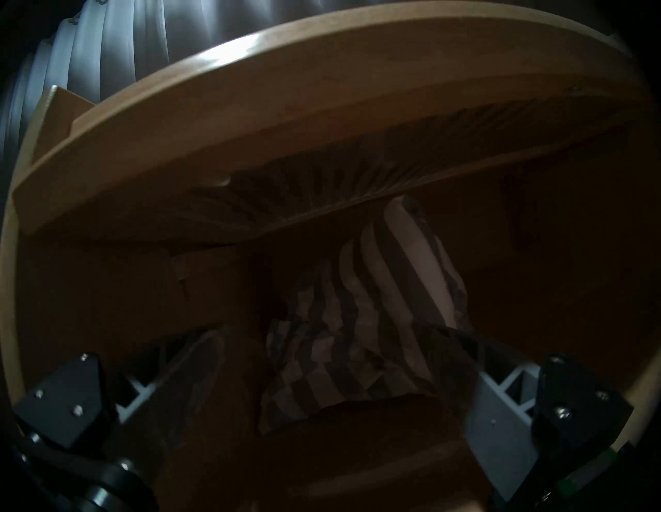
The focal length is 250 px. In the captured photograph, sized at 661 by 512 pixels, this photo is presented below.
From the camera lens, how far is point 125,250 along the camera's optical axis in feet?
0.329

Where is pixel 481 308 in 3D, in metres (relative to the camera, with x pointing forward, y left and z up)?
(0.249, -0.161, -0.057)

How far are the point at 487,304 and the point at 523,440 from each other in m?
0.244

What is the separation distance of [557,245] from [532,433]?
0.351 metres

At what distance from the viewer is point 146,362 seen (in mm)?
71

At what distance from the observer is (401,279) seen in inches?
6.03

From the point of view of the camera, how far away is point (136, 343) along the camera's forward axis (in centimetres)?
9.3

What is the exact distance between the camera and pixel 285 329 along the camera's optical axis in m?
0.230

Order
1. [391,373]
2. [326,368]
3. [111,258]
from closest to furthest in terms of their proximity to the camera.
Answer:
[111,258] → [391,373] → [326,368]

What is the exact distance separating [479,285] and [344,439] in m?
0.257

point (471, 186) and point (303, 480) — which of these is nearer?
point (303, 480)

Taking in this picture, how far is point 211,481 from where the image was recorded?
0.101 meters

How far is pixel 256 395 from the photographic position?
19.0 centimetres

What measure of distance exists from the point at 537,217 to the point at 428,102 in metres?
0.355

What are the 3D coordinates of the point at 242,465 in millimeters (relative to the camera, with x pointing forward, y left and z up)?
(130, 50, -125)

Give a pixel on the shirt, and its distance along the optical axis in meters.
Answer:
[358, 321], 0.172 meters

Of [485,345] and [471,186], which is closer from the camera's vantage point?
[485,345]

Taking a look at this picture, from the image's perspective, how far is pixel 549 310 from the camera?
0.640ft
